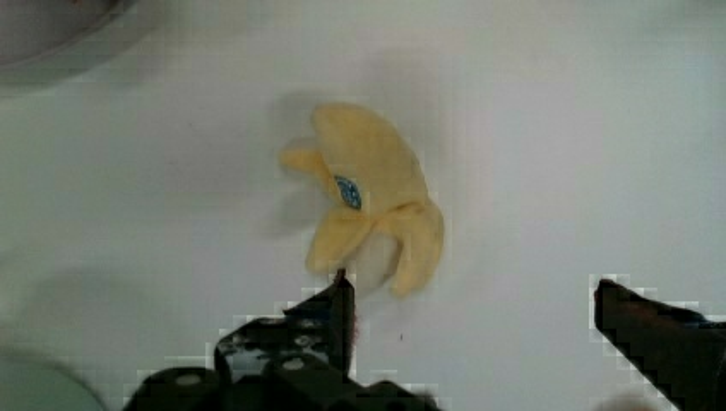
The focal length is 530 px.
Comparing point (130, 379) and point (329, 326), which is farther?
point (130, 379)

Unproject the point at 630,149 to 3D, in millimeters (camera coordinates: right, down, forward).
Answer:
(141, -27, 287)

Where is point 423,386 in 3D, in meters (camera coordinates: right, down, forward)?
(0.027, 0.098, 0.278)

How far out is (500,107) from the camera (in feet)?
0.951

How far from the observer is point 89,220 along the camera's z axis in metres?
0.290

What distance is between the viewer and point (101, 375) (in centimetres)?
28.4

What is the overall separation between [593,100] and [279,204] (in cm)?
18.1

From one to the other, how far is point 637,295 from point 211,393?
120mm

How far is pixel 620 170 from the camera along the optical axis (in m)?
0.286

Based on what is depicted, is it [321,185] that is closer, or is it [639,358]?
[639,358]

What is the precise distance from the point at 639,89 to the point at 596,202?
6.7cm

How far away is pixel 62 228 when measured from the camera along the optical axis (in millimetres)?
290

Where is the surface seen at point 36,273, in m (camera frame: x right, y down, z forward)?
(-0.183, 0.040, 0.289)

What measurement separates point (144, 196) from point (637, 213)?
0.875ft

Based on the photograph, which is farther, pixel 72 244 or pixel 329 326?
pixel 72 244

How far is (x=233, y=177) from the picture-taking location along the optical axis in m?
0.290

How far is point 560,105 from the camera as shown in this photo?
0.290 meters

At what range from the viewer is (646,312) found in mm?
144

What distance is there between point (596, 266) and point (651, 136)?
0.077 m

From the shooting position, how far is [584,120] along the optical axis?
289mm

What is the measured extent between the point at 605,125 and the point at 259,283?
0.679 ft
